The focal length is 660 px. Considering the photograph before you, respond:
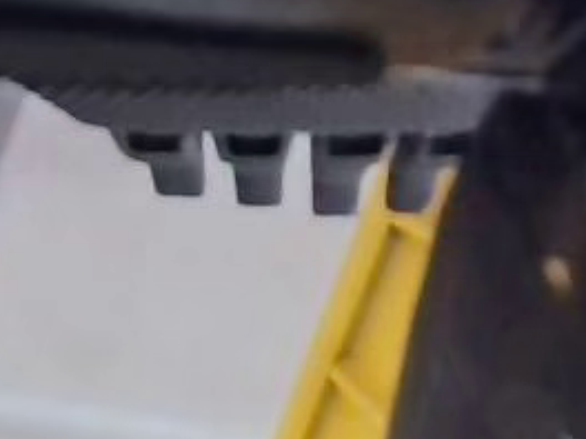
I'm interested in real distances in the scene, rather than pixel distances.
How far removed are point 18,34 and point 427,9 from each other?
3.0 centimetres

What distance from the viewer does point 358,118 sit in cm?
6.5

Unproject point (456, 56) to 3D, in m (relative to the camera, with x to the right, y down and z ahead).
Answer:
(0.012, -0.012, 0.052)

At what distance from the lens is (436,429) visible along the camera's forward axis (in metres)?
0.055

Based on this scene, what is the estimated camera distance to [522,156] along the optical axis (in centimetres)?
5.1

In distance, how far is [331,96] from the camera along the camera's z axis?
2.37 inches

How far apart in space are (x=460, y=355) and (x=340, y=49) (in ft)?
0.083

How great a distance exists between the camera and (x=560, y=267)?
0.047 m

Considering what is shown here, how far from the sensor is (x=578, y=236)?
0.046 meters

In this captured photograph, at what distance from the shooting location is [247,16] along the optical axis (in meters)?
0.049

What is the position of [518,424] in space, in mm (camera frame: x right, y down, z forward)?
(17, 16, 50)

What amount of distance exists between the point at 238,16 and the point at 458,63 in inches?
0.66

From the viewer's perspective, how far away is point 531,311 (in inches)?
1.91

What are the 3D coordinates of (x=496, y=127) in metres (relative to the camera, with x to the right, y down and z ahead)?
(0.016, -0.007, 0.054)

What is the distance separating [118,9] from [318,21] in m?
0.014

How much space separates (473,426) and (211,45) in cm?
3.6

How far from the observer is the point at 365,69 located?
0.055 meters
